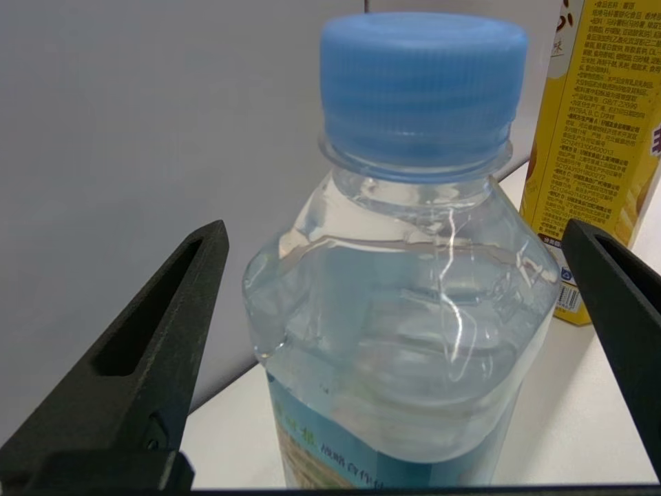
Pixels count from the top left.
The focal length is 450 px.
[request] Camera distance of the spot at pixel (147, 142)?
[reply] 16.1cm
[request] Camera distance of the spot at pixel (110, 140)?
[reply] 15.2cm
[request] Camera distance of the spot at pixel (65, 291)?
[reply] 16.2cm
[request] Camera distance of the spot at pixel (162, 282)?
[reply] 9.7cm
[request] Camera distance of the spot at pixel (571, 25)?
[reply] 18.3cm
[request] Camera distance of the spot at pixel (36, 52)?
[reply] 12.9cm
